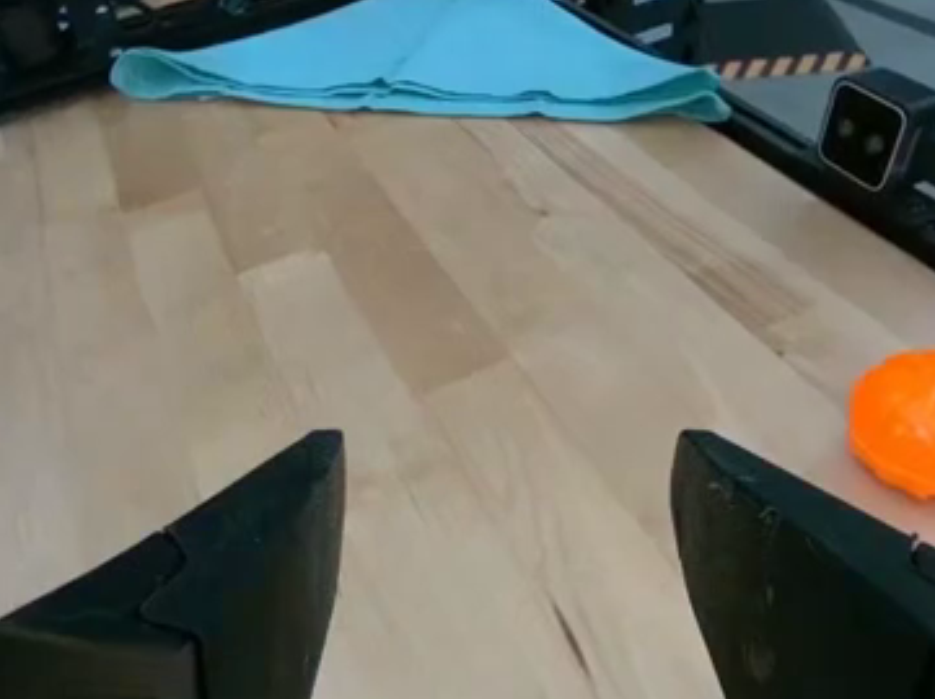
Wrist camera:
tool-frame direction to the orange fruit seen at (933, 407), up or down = Down.
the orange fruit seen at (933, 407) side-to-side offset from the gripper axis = Right 15 cm.
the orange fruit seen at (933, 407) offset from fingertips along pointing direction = 15 cm.
